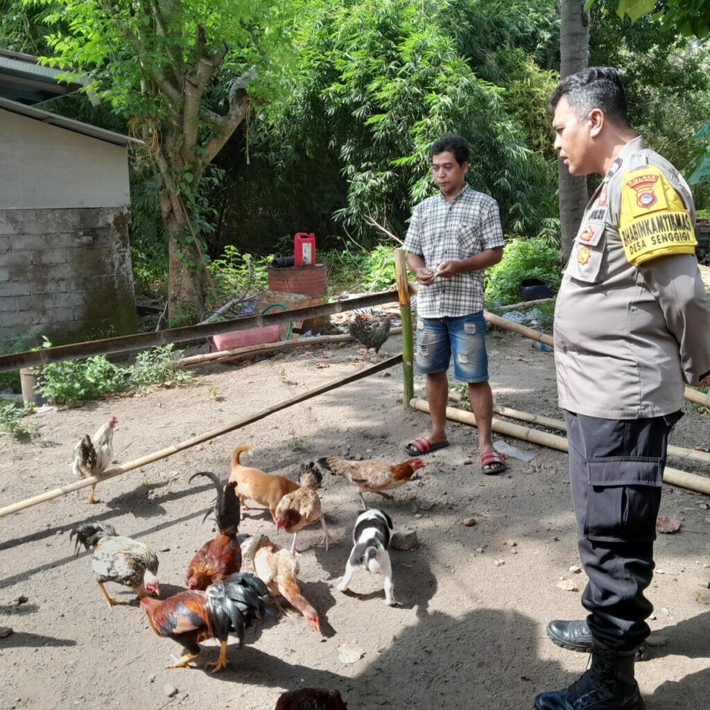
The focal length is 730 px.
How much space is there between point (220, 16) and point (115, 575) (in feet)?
25.6

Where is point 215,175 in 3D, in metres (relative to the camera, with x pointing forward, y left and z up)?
(15.22, 2.89, 3.74)

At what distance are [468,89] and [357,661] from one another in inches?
549

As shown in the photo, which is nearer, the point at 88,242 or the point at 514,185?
the point at 88,242

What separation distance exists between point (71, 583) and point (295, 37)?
1001cm

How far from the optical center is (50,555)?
14.2ft

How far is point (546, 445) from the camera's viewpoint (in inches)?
215

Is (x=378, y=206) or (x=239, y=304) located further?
(x=378, y=206)

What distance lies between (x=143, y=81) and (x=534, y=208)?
9.46 meters

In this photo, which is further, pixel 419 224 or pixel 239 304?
pixel 239 304

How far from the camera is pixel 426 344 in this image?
5184 millimetres

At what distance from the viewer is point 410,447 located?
5516mm

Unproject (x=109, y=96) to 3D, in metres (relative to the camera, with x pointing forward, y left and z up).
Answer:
(9.54, 3.20, 3.36)

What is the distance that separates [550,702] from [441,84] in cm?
1408

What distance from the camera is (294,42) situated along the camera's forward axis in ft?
51.3

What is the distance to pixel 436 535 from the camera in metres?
4.40

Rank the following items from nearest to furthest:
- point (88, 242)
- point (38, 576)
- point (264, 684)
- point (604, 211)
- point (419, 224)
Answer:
point (604, 211), point (264, 684), point (38, 576), point (419, 224), point (88, 242)

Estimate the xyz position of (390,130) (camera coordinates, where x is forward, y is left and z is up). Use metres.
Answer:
(15.59, -0.76, 4.79)

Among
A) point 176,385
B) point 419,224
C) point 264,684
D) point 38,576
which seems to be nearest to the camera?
point 264,684

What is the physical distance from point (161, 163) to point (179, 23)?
1.88m

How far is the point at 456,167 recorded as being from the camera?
191 inches

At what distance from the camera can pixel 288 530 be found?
414 centimetres

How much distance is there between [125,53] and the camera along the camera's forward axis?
32.3 feet
